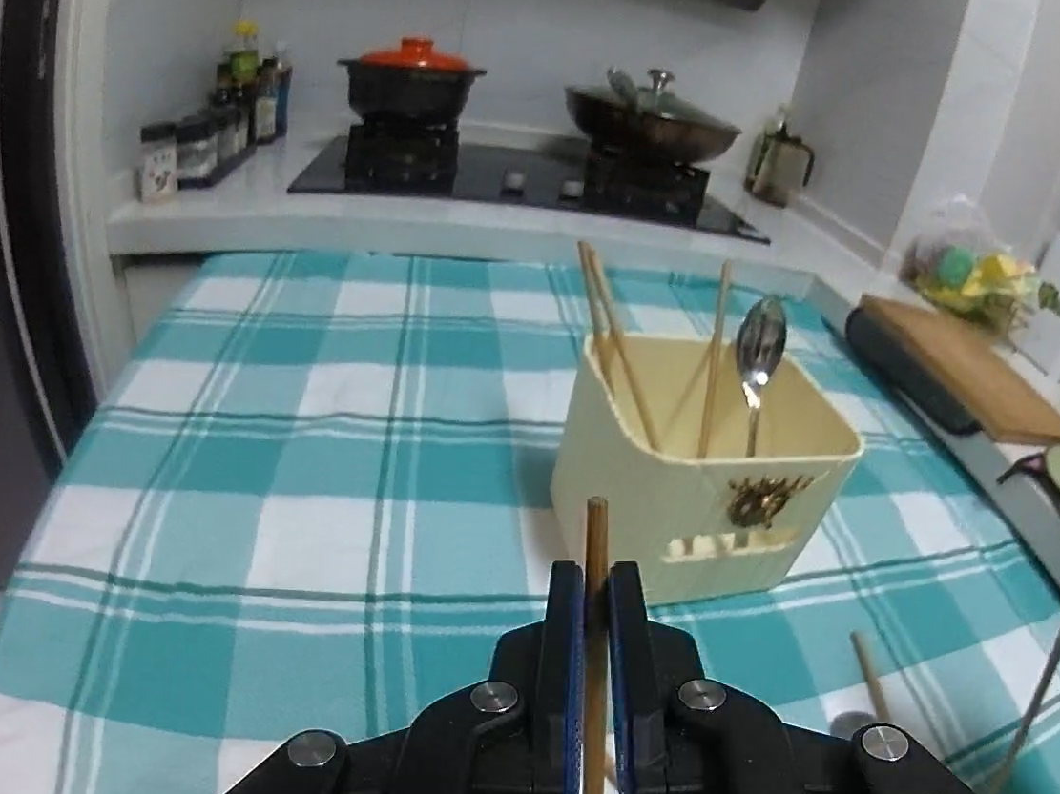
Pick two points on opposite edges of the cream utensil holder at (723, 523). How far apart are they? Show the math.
Real size ≈ 17.8 cm
Edge pixels: (559, 451), (834, 499)
Size in pixels = √((834 - 559)² + (499 - 451)²) = 279 px
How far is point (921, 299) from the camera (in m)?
0.908
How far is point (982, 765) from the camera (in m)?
0.286
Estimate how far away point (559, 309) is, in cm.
66.6
